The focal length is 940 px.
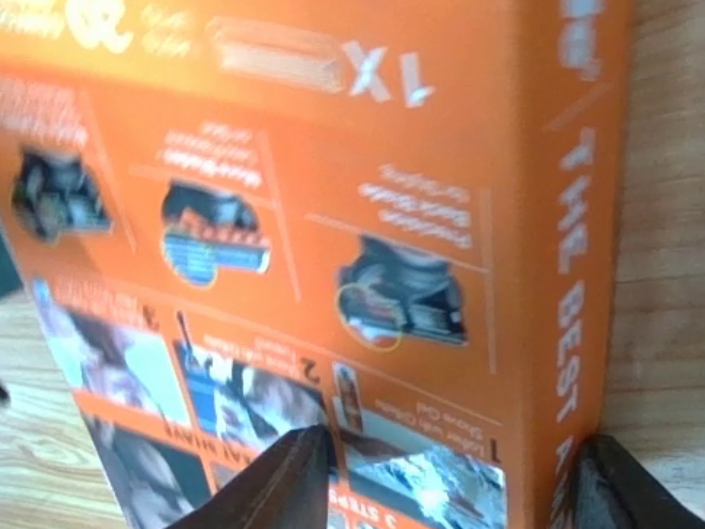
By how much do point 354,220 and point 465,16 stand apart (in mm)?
32

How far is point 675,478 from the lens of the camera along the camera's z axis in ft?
0.456

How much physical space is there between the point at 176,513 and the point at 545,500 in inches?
3.49

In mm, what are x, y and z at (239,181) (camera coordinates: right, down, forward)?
(-14, -10, 125)

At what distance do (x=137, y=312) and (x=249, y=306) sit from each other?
2.7 cm

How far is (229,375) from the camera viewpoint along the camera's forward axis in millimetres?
151

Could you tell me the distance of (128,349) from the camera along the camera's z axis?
0.164m

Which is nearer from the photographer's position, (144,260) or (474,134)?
(474,134)

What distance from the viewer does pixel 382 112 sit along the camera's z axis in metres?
0.105

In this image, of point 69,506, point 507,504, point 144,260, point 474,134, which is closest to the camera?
point 474,134

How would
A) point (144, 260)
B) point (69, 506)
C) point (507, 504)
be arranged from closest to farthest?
1. point (507, 504)
2. point (144, 260)
3. point (69, 506)

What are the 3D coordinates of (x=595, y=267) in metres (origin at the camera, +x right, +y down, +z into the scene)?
(0.031, 0.000, 0.118)

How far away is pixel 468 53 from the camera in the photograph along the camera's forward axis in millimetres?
94

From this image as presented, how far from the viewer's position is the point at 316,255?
12.4cm

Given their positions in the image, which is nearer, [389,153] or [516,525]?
[389,153]

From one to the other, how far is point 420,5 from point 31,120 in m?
0.073

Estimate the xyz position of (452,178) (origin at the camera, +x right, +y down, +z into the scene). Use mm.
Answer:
(11, -9, 104)

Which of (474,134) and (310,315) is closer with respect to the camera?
(474,134)

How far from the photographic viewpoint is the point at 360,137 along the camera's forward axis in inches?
4.27

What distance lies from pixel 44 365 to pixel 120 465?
64mm

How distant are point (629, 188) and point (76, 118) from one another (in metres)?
0.077

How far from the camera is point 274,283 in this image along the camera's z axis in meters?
0.132

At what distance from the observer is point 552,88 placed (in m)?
0.096
